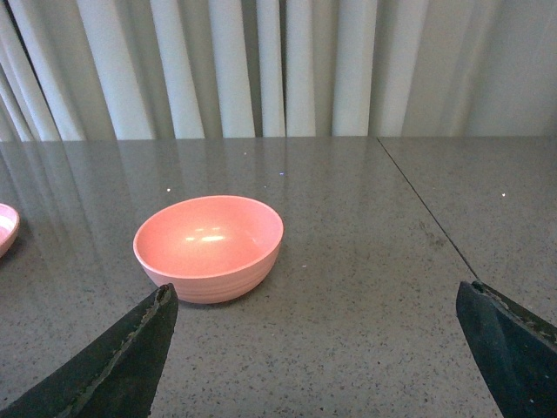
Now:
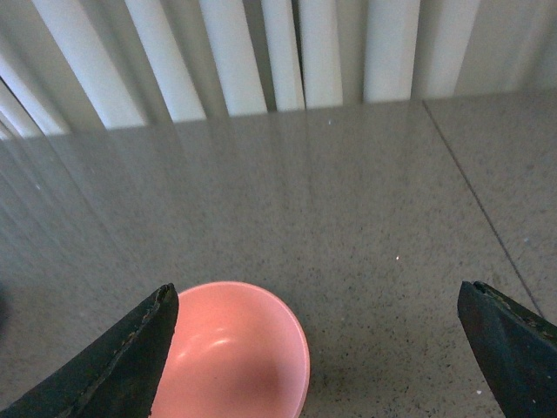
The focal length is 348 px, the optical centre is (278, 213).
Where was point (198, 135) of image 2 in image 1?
[197, 147]
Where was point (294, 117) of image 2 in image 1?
[276, 141]
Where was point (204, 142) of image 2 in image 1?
[202, 150]
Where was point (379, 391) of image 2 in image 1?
[332, 276]
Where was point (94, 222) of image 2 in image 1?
[105, 190]
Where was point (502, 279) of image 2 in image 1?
[426, 225]
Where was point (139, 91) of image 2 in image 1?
[152, 110]
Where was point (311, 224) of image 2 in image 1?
[286, 195]
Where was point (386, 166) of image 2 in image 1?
[346, 169]
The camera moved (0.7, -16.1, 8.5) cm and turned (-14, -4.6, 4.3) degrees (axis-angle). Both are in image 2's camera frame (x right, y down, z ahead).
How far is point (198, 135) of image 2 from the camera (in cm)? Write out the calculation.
In image 1: (197, 147)
Lens distortion: small
Without the rotation = (197, 147) rotated by (14, 4.6, -4.3) degrees = (213, 61)
Parallax in y = 61 - 135 = -74 px
Pixels from centre = 61 - 213 = -152 px
Depth = (focal length * move down - pixels from centre * move ahead) / parallax = (348 * (-16.1) - (-152) * 8.5) / (-74) = (-5602.8 - (-1292)) / (-74) = -4310.8 / (-74) = 58.3 cm
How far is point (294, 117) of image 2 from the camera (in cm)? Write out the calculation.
In image 1: (276, 141)
Lens distortion: small
Without the rotation = (276, 141) rotated by (14, 4.6, -4.3) degrees = (296, 45)
Parallax in y = 45 - 117 = -72 px
Pixels from centre = 45 - 213 = -168 px
Depth = (focal length * move down - pixels from centre * move ahead) / parallax = (348 * (-16.1) - (-168) * 8.5) / (-72) = (-5602.8 - (-1428)) / (-72) = -4174.8 / (-72) = 58.0 cm
